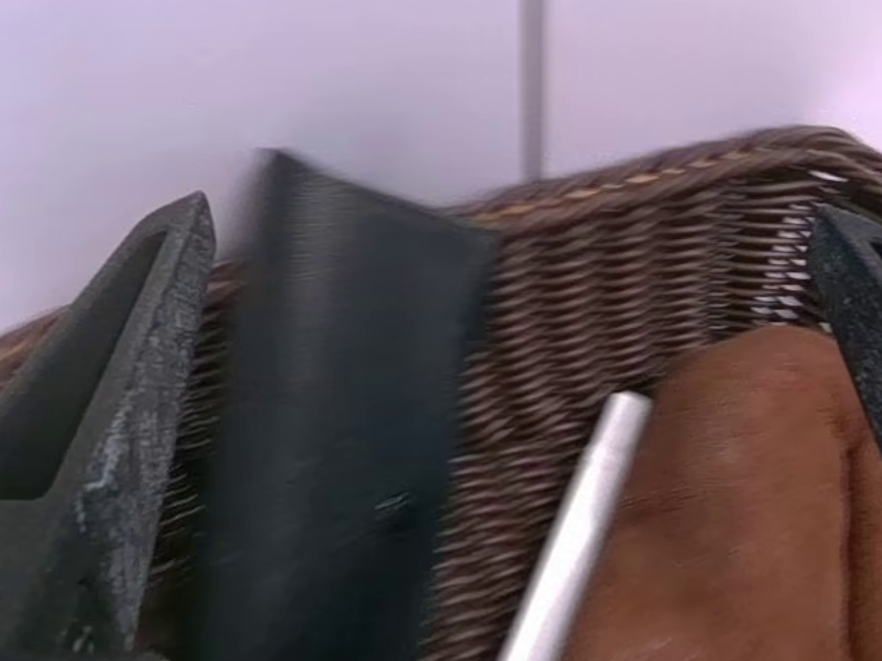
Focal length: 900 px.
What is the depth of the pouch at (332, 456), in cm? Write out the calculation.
True size: about 6.4 cm
Edges: (212, 435), (452, 477)
Apparent size = sqrt((452 - 212)^2 + (477 - 435)^2) = 244 px
Depth = focal length * true size / apparent size = 900 * 6.4 / 244 = 23.6 cm
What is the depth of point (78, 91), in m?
0.22
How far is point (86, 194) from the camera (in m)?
0.24
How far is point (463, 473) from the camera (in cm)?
31.9
